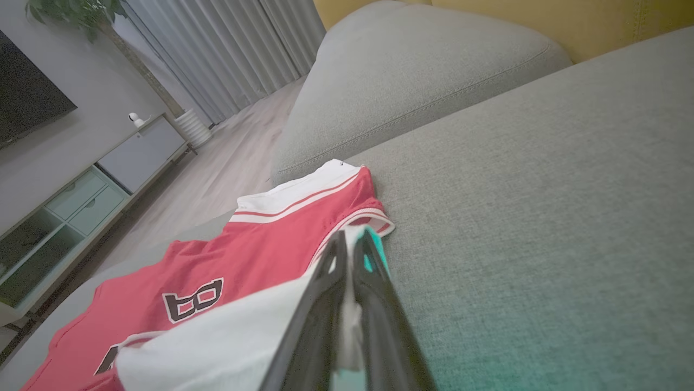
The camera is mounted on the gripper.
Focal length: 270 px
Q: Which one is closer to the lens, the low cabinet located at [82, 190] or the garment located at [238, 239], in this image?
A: The closer one is the garment.
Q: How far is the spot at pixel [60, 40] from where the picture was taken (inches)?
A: Around 82.7 inches.
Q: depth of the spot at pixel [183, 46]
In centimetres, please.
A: It's roughly 311.7 centimetres from the lens.
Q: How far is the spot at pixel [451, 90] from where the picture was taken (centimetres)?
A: 40.7 centimetres.
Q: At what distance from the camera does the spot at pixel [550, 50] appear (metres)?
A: I'd estimate 0.383 metres.
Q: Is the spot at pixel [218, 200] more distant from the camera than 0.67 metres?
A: Yes
